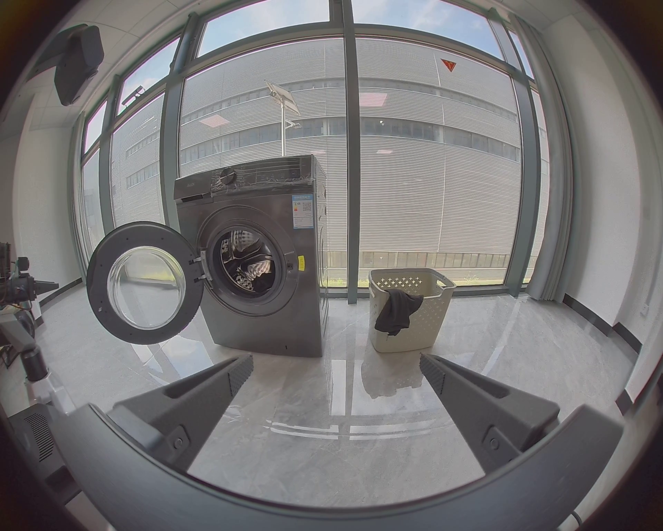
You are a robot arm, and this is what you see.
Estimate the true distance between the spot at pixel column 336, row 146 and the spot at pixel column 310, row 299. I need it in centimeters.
102.2 centimeters
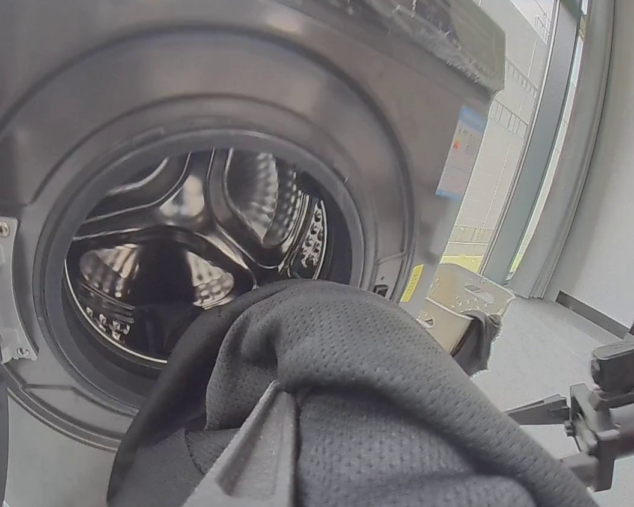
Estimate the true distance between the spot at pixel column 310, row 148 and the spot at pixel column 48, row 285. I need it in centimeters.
24.4 centimeters
